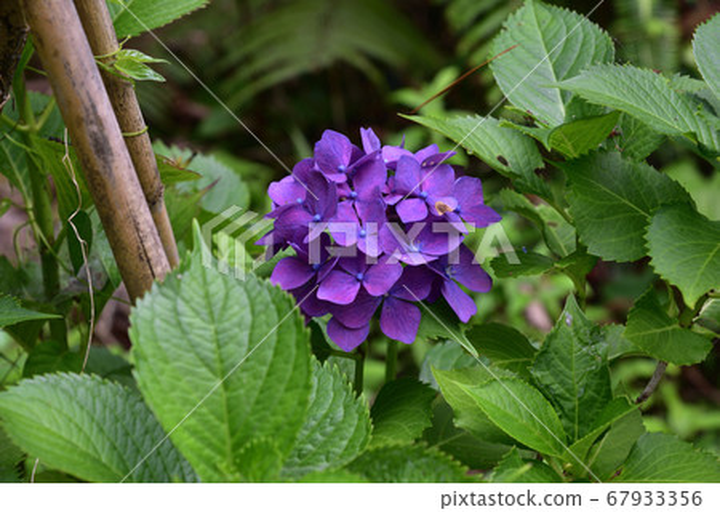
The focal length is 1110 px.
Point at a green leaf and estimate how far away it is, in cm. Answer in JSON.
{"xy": [221, 365], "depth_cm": 58.1}
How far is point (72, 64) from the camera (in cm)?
62.6
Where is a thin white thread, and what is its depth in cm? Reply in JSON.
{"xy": [82, 244], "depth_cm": 73.0}
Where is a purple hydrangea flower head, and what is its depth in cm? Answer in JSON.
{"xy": [376, 237], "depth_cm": 67.6}
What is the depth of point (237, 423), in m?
0.579
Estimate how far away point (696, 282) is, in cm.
65.8
